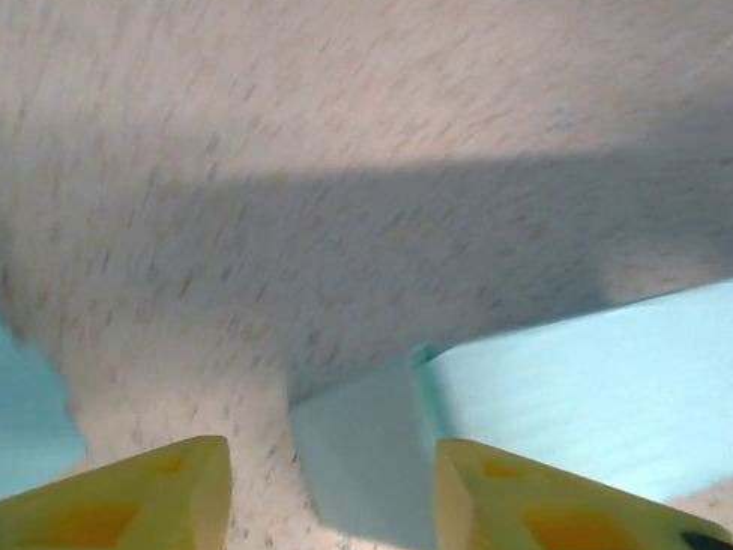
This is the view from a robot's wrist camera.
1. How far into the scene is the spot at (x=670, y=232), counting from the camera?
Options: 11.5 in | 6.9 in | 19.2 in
11.5 in
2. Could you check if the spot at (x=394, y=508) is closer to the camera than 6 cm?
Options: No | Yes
No
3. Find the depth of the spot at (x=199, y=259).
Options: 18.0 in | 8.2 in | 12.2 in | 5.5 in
8.2 in
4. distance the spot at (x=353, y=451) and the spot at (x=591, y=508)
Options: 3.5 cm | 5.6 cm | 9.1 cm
9.1 cm
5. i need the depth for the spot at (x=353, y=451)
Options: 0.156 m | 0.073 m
0.156 m
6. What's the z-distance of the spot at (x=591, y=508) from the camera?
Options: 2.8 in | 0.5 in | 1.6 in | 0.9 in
2.8 in
